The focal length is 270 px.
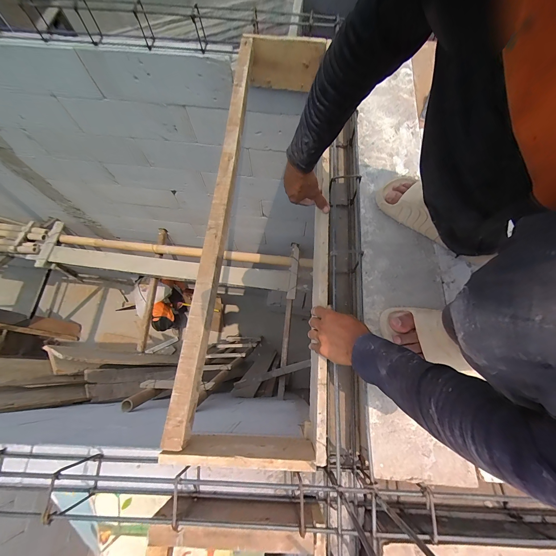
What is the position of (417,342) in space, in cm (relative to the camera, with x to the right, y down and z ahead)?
(26.1, 12.1, 49.8)

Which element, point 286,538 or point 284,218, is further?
point 284,218

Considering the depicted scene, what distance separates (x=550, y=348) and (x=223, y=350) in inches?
104.30

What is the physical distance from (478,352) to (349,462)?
46.2cm

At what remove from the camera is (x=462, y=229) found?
0.503m

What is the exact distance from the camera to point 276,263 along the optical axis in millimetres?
2104

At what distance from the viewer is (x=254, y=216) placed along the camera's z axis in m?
1.851

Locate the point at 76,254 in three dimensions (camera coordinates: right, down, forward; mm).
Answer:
(-1672, -198, 2206)

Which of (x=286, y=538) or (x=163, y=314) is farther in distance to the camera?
(x=163, y=314)

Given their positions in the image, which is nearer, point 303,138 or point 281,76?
point 303,138

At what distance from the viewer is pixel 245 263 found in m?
2.160

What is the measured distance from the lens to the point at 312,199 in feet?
1.980

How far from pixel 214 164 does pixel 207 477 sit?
151.7 centimetres

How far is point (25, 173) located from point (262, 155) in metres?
2.011

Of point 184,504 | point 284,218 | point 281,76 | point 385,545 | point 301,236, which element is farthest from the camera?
point 301,236

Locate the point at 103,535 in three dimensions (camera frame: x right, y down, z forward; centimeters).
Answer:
(-99.4, 146.7, 151.6)

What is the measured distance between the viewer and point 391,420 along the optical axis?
47.7cm

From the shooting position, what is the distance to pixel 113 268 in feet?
7.085

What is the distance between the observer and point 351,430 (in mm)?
556

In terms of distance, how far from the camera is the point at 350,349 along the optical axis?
460 millimetres

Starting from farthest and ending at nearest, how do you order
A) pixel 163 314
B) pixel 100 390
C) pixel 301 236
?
pixel 163 314 → pixel 301 236 → pixel 100 390

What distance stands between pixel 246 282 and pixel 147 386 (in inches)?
37.99

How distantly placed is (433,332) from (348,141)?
59.6cm
